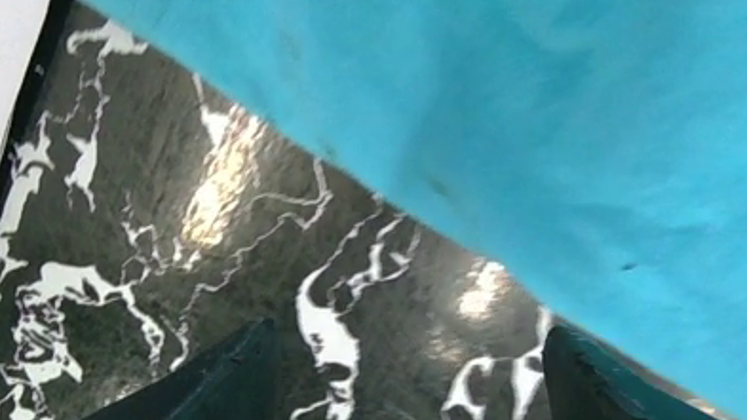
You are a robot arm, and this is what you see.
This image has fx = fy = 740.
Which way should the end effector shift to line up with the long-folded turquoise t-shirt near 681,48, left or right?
Right, judging by the image.
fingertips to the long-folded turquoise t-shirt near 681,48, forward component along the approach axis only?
Roughly 7.6 cm.
